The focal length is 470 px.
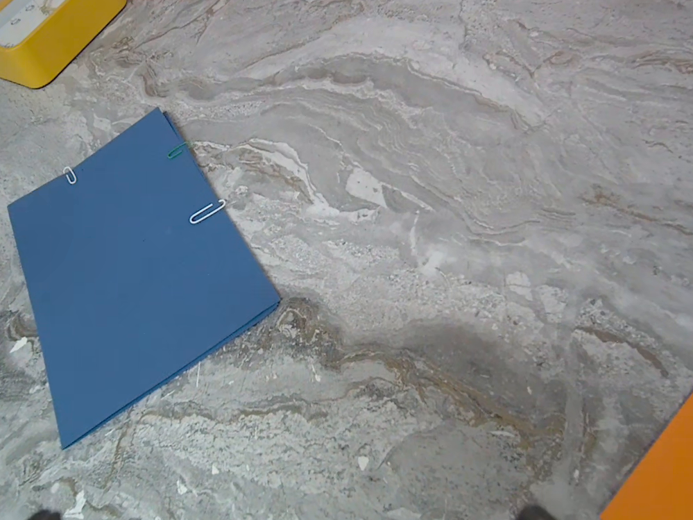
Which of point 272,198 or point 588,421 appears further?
point 272,198

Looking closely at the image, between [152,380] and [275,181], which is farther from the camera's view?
[275,181]

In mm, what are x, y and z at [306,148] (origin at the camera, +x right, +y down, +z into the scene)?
(-32, -79, 353)

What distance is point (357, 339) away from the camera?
0.882 ft

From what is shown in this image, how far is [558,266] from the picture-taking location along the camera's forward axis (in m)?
0.275

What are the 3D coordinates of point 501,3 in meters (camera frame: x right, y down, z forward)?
(0.123, -0.194, 0.402)

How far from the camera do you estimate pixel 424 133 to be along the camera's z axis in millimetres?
341

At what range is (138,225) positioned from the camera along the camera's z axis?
33.9 cm

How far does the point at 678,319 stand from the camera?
251 millimetres

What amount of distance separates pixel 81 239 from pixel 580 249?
1.122 feet

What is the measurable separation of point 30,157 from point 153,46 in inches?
6.32

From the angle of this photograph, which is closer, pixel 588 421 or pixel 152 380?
pixel 588 421

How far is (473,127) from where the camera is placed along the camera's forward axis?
13.26 inches

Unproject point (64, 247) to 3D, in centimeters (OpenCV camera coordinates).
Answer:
(-22.2, -0.9, 34.0)

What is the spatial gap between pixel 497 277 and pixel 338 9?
0.962 feet

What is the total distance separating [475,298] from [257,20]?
0.337 meters

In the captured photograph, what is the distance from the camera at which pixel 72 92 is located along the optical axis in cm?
44.7

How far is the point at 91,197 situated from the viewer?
0.362m

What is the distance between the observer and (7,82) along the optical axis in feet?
1.574

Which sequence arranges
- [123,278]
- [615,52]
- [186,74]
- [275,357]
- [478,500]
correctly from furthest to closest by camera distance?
1. [186,74]
2. [615,52]
3. [123,278]
4. [275,357]
5. [478,500]

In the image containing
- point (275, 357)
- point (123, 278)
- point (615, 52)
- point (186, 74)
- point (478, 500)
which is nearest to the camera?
point (478, 500)

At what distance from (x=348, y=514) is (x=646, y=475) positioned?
0.131 m

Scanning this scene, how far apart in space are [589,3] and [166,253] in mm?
365
